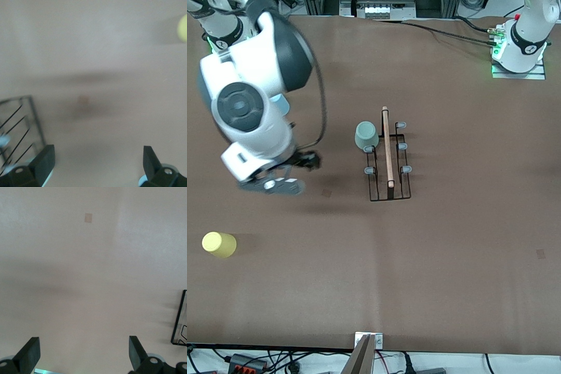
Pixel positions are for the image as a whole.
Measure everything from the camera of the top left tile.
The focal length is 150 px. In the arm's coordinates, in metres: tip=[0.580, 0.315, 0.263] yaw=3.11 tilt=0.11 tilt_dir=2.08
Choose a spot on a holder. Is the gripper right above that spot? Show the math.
Holder: at (12, 124)
Spot straight below the gripper: (100, 95)
Offset right in the picture ≈ -0.253 m
Offset up in the picture ≈ -0.081 m
Picture right, in the arm's axes = (cos(yaw), sin(yaw)) = (cos(3.11), sin(3.11)) = (-1.000, 0.032)
Picture up, in the arm's axes = (-sin(yaw), cos(yaw)) = (-0.032, -1.000)
Move = offset right × picture right + offset up × picture up = -0.253 × (-1.000, 0.032) + (-0.081) × (-0.032, -1.000) = (0.256, 0.073) m
Target = tip + move = (0.580, 0.315) + (0.256, 0.073) = (0.836, 0.388) m
Length of the move = √(0.256² + 0.073²) = 0.266 m
Lined up (within 0.02 m)? 0.266 ≥ 0.02, so no
